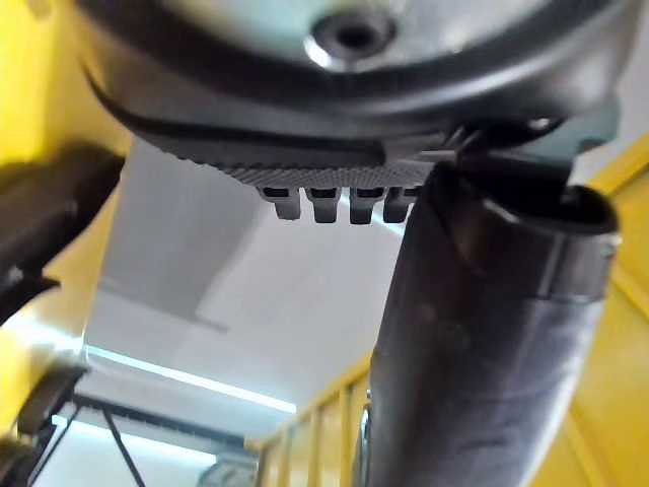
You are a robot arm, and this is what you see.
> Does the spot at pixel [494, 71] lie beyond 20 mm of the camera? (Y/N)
Y.
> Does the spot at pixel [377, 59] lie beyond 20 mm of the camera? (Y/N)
Y.
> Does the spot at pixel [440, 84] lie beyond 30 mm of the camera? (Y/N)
Y.
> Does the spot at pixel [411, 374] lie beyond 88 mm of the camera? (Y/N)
N.
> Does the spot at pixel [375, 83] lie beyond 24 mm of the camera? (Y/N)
Y.
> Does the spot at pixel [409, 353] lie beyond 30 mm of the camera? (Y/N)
Y.
